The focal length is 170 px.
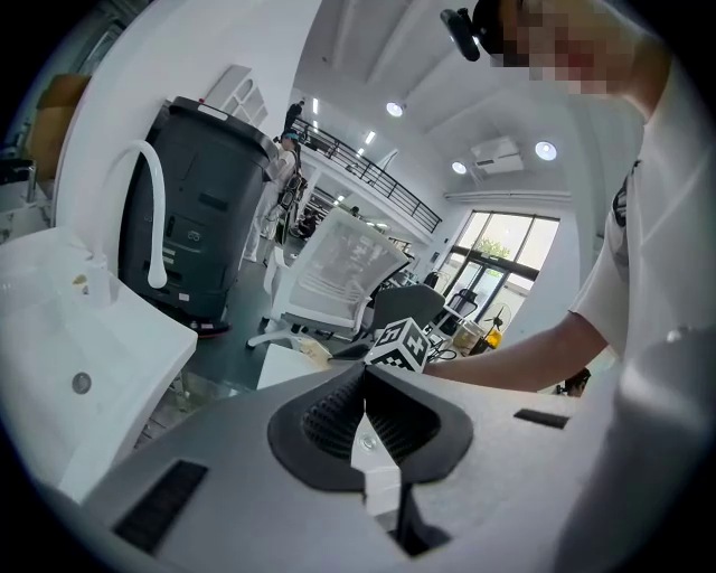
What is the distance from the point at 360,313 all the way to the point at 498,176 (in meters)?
6.46

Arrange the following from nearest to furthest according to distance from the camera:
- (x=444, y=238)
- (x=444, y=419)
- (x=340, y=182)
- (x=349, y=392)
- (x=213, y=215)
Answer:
(x=444, y=419) < (x=349, y=392) < (x=213, y=215) < (x=340, y=182) < (x=444, y=238)

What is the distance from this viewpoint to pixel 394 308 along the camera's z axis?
0.90 m

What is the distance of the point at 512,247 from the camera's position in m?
3.78

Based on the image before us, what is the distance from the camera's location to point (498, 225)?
4.38 meters

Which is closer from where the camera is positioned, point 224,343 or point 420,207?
point 224,343

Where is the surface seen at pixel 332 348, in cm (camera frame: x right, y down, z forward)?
(-21.3, 52.3, 128.0)

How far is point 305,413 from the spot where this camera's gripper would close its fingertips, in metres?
0.06

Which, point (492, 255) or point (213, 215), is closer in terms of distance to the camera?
point (213, 215)

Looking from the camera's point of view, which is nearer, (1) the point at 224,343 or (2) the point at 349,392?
(2) the point at 349,392

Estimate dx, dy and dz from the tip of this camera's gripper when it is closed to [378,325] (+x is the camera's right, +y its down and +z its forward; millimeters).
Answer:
(99, 187, 825)

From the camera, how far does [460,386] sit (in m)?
0.07

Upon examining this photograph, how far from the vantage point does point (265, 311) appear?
120.5cm

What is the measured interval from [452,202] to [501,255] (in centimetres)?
298.5

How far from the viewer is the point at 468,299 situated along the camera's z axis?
92.19 inches

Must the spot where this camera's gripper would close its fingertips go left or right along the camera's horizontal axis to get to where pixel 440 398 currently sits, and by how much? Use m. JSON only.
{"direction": "right", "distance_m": 0.026}

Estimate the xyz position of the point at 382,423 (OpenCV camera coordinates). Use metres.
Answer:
(0.013, 0.082, 0.081)

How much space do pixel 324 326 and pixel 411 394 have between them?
2.493 ft

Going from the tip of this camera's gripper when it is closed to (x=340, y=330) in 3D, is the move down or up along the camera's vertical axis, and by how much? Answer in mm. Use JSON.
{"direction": "down", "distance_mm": 197}

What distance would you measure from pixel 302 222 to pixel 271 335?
13.887 ft

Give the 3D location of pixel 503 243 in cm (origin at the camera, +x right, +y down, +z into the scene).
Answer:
(428.6, -117.1, 405.9)

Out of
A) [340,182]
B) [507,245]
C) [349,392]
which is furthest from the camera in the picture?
[340,182]

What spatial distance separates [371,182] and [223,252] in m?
5.80

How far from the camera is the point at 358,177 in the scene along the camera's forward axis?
506.1 centimetres

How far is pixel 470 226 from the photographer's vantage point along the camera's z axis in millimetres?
5321

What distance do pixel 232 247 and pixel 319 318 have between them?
1.701ft

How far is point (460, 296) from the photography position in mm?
2499
